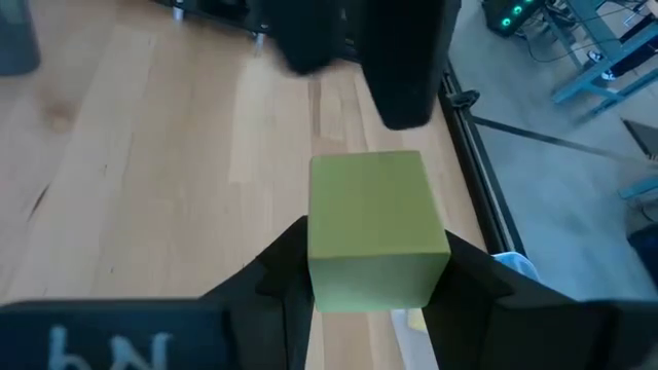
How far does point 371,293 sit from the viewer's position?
8.3 cm

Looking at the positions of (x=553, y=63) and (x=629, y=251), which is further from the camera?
(x=553, y=63)

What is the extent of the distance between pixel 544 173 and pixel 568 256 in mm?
541

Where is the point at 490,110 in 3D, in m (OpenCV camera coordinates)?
(1.051, -0.480, 2.142)

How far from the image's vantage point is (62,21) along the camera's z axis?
0.350 metres

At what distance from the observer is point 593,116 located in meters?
2.707

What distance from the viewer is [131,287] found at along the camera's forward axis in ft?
0.847

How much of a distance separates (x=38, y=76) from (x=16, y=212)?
5.49 inches

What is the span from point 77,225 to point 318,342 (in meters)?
0.221

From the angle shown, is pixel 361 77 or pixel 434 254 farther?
pixel 361 77

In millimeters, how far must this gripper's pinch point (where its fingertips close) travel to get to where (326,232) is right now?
37

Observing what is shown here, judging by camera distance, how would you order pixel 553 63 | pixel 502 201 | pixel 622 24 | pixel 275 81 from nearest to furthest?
pixel 275 81 < pixel 502 201 < pixel 622 24 < pixel 553 63

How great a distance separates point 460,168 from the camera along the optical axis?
0.500m

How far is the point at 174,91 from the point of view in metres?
0.363

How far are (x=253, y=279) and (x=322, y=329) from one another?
0.848 feet

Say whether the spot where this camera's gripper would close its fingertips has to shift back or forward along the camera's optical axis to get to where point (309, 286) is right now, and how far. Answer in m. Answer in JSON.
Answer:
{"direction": "back", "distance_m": 0.026}

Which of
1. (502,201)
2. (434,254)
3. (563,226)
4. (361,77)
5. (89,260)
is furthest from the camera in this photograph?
(563,226)

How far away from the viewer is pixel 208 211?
1.028 feet

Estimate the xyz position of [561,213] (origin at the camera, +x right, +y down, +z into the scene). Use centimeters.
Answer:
(131.5, 15.7, 186.1)

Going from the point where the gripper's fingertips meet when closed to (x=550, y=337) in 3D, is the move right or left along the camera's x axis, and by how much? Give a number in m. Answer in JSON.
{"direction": "right", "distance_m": 0.023}

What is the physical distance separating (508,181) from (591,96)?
184.7 centimetres

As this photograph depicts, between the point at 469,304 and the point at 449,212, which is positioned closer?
the point at 469,304

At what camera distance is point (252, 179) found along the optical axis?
0.349 metres

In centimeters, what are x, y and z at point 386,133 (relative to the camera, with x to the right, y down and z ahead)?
(8.3, -7.3, 47.1)

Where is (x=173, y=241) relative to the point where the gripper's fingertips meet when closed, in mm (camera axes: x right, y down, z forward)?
(-143, 30, 179)

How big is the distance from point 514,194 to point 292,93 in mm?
1715

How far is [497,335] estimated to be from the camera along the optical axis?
2.48 inches
